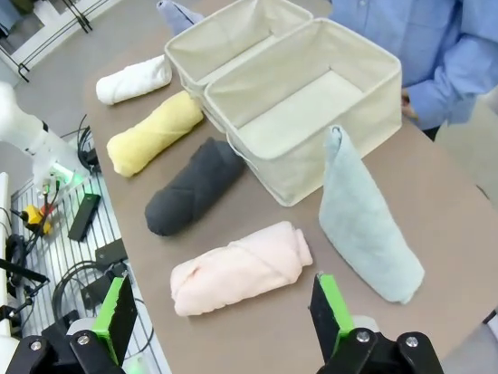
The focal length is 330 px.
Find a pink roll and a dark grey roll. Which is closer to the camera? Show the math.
Pink roll: at (263, 263), depth ~ 44.4 cm
Dark grey roll: at (177, 205), depth ~ 55.9 cm
Comparison: 44.4 < 55.9
Answer: pink roll
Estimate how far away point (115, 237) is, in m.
0.85
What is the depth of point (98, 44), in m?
3.28
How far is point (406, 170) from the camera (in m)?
0.49
